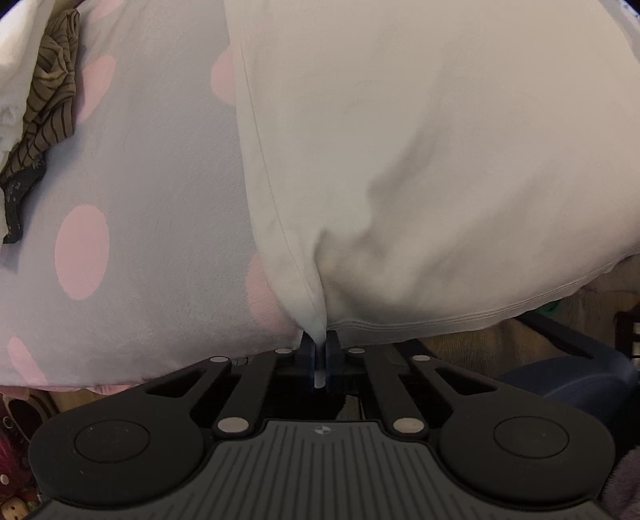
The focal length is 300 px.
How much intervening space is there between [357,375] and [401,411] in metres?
0.032

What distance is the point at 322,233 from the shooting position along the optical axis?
15.0cm

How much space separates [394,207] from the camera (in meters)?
0.152

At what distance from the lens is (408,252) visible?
152 millimetres

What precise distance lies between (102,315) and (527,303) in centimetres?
29.9

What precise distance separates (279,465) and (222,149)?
169 mm

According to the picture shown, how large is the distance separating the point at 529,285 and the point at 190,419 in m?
0.194

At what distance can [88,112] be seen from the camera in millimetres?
171

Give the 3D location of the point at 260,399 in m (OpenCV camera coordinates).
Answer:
(-0.016, 0.036, 0.070)

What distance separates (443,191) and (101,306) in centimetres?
24.3

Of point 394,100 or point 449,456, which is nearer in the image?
point 449,456

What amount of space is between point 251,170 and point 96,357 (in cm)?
19.1

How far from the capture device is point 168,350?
0.569 ft

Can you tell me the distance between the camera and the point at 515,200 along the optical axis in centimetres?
15.0

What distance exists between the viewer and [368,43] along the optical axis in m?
0.161

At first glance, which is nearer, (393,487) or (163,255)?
(393,487)

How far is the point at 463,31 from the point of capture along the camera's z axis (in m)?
0.157

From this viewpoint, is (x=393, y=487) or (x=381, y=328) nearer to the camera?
(x=393, y=487)

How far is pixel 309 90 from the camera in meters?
0.163

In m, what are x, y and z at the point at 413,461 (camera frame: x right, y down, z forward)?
(0.019, 0.040, 0.048)

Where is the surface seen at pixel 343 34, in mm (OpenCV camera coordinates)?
(16, -161, 162)
